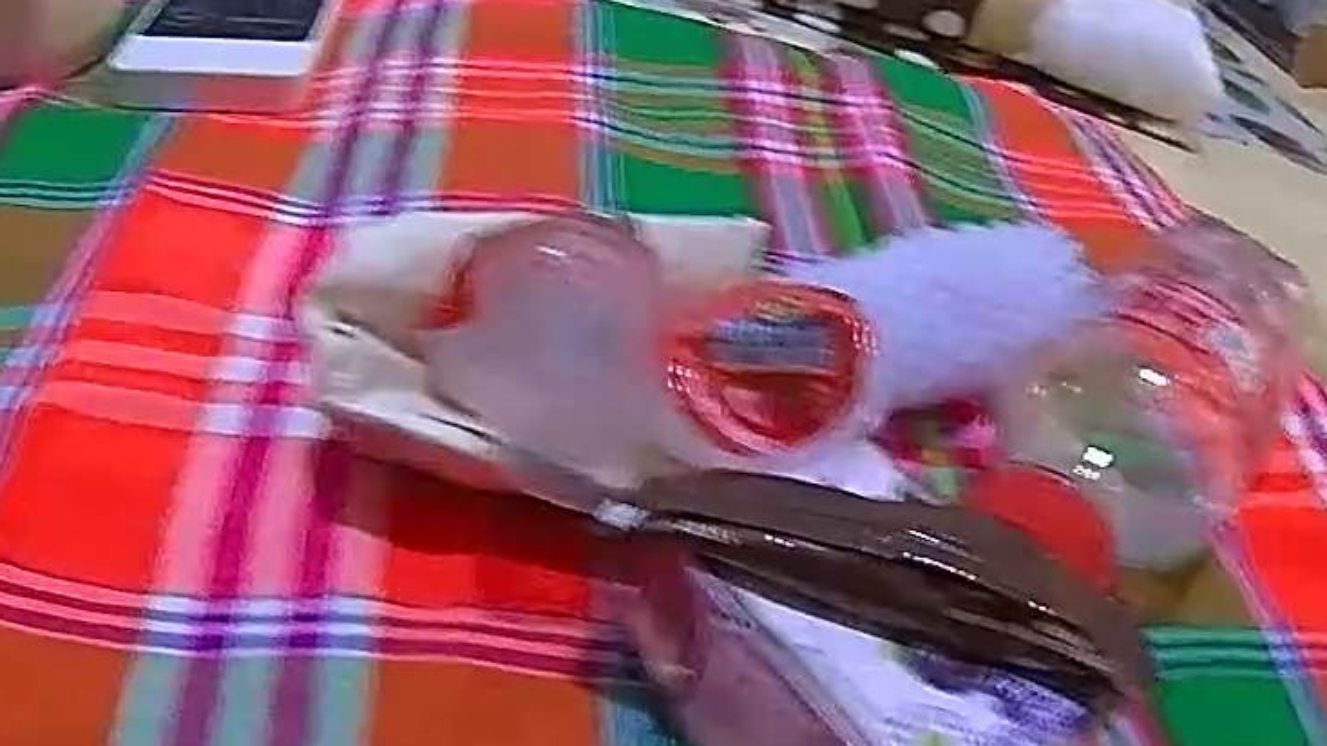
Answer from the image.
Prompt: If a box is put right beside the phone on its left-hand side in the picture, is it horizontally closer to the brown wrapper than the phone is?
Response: no

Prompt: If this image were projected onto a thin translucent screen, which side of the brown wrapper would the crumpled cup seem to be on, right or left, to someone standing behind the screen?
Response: right

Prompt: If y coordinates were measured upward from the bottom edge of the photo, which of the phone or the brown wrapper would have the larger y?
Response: the phone

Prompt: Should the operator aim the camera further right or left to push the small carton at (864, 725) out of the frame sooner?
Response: left

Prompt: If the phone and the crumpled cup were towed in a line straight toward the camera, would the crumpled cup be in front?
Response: yes

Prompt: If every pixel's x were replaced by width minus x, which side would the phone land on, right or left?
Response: right

